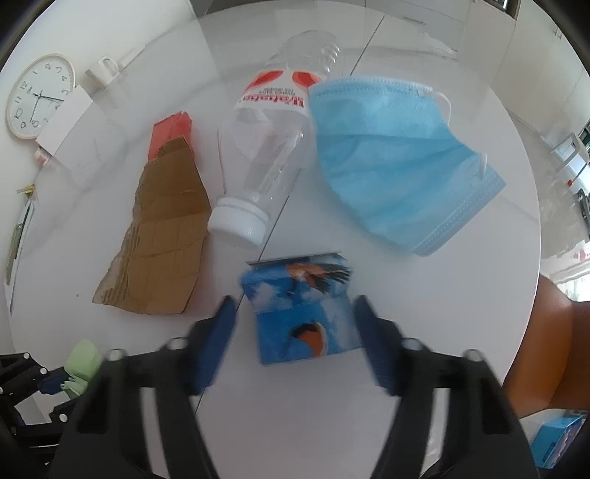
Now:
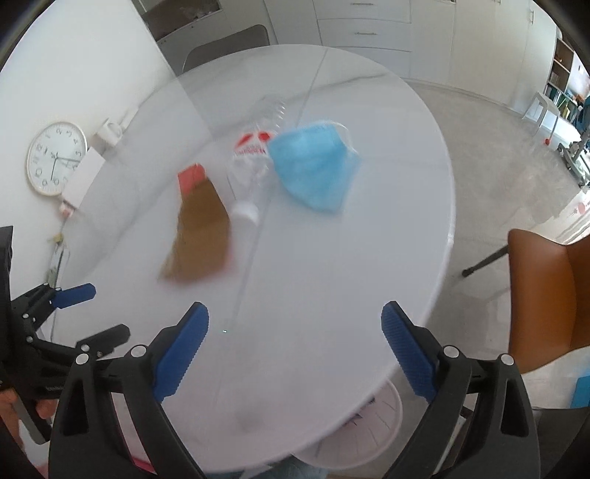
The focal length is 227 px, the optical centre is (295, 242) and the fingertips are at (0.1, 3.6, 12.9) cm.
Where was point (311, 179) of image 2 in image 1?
[385, 181]
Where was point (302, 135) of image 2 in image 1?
[385, 93]
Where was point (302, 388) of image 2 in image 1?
out of view
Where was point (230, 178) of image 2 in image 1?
[223, 142]
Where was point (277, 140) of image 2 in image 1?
[332, 88]
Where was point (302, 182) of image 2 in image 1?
[365, 181]
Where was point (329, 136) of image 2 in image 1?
[428, 112]
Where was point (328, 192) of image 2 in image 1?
[411, 215]
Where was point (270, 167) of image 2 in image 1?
[308, 136]
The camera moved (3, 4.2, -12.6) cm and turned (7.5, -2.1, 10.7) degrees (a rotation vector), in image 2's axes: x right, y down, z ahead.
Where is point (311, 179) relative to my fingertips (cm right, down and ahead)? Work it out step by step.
Match in image 1: (385, 181)
Lens distortion: small
Corrected for the turn = (385, 181) rotated by (-7.5, 2.1, -10.7) degrees = (382, 195)
Parallax in x = 382 − 311 = 71 px
Pixels from centre = 382 − 295 = 87 px
Depth = (focal length × move right − pixels from centre × move ahead) ÷ parallax = (227 × 3 − 87 × (-12.6)) ÷ 71 = (681 − (-1096.2)) ÷ 71 = 1777.2 ÷ 71 = 25.0 cm
Right of the camera ≈ 1.9 cm
Down from the camera ≈ -7.2 cm
Offset = (right, down, depth) − fingertips = (1.9, -7.2, 25.0) − (0.1, 3.6, 12.9) = (1.8, -10.8, 12.1) cm
Would the fingertips close on that exact spot? no
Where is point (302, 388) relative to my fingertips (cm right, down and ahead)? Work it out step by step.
Match in image 1: out of view, so can't triangulate
Depth ≈ 18.8 cm
Right of the camera ≈ 0.8 cm
Down from the camera ≈ 14.2 cm
Offset = (right, down, depth) − fingertips = (0.8, 14.2, 18.8) − (0.1, 3.6, 12.9) = (0.7, 10.6, 5.9) cm
Would the fingertips close on that exact spot? no
